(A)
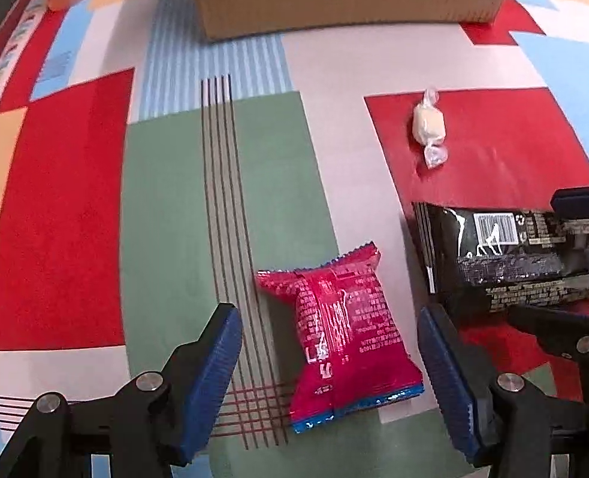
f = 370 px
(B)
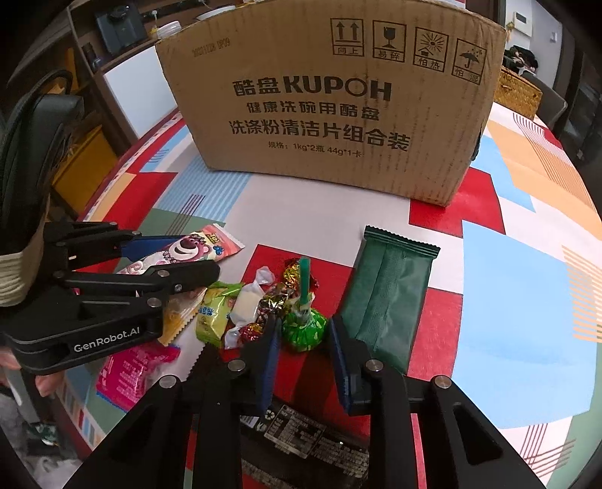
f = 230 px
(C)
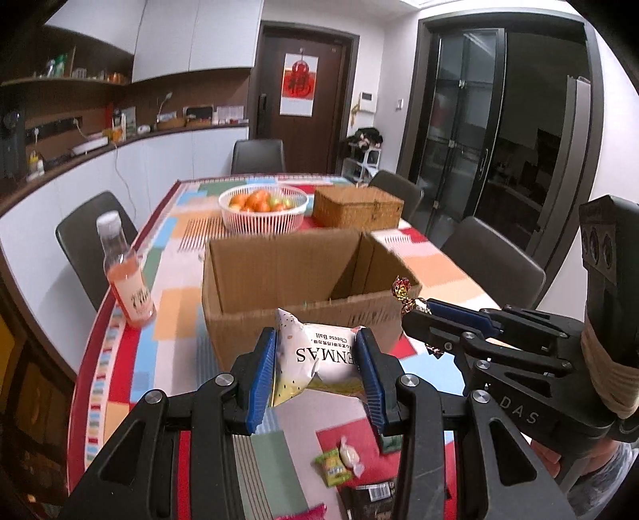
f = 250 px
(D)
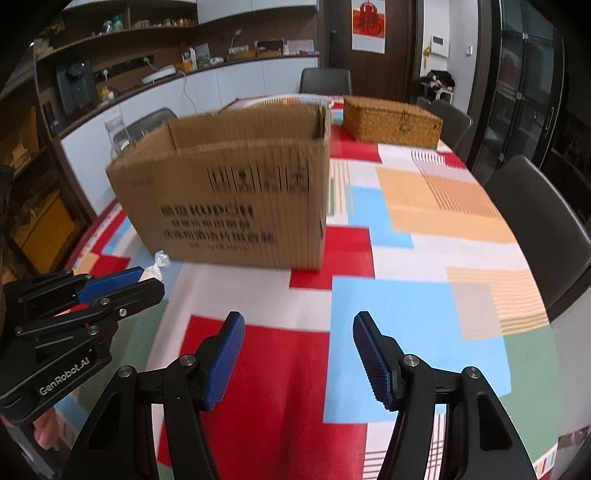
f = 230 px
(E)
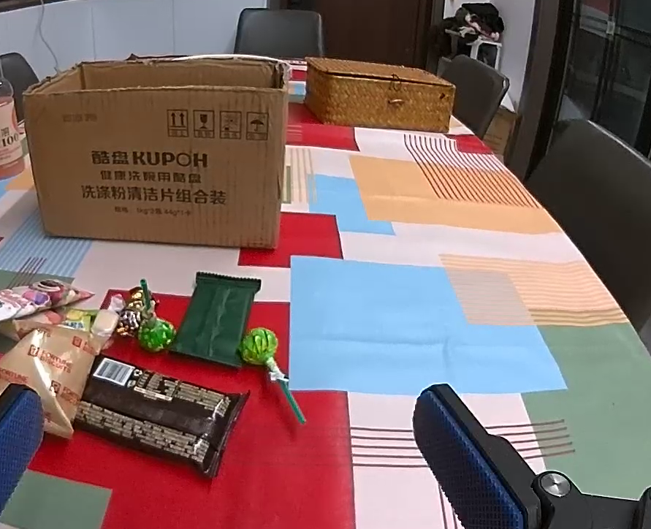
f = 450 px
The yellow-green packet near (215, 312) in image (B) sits 13.1 cm from the camera.
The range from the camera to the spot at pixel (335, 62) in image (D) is 162.4 cm.
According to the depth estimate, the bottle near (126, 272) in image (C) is 28.1 cm from the camera.
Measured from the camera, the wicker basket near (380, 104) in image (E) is 73.5 cm away.
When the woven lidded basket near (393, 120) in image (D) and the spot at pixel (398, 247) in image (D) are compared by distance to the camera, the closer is the spot at pixel (398, 247) in image (D).
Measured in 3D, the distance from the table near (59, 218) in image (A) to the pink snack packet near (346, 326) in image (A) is 17.0 cm.
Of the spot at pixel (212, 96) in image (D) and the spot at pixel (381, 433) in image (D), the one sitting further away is the spot at pixel (212, 96) in image (D).
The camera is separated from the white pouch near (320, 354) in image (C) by 10.6 cm.
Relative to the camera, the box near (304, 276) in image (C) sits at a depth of 37.4 cm.
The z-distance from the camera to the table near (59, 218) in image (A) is 18.2 cm.
